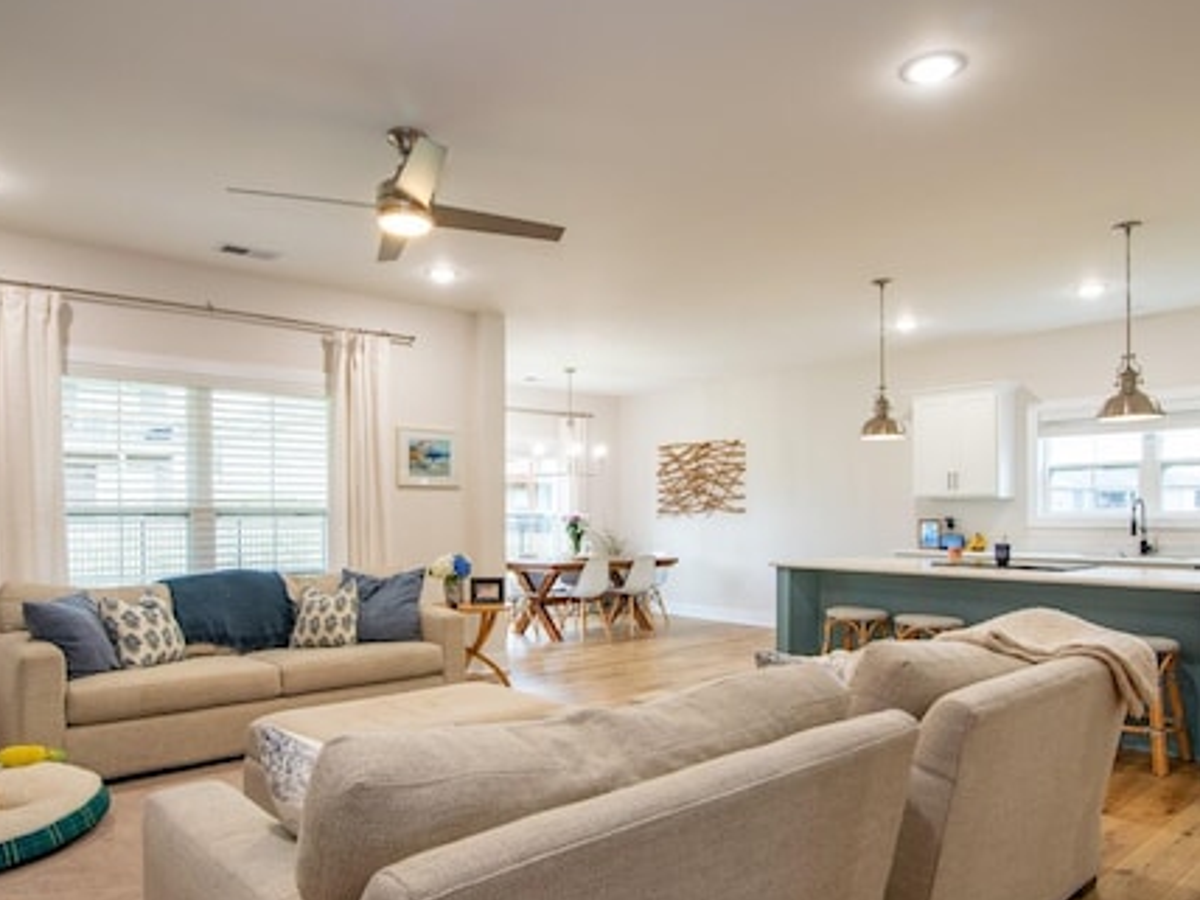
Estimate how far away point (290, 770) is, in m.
1.59
